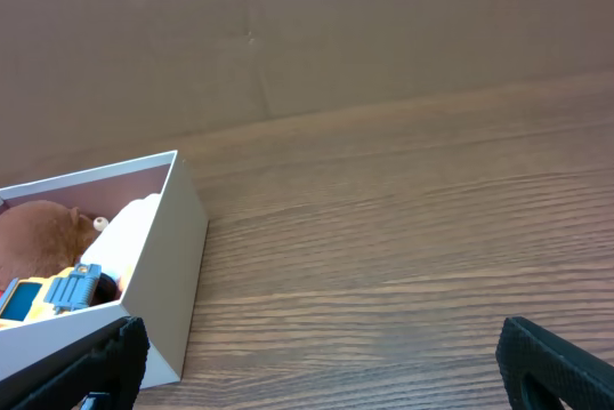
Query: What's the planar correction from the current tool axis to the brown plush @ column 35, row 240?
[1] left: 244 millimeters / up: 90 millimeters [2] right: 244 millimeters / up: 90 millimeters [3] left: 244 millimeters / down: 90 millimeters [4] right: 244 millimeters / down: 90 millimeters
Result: 3
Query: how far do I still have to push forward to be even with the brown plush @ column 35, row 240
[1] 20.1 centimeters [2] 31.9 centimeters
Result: 1
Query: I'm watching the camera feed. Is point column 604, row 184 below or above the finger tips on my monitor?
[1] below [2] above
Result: 2
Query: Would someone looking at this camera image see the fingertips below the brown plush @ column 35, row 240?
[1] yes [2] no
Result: 1
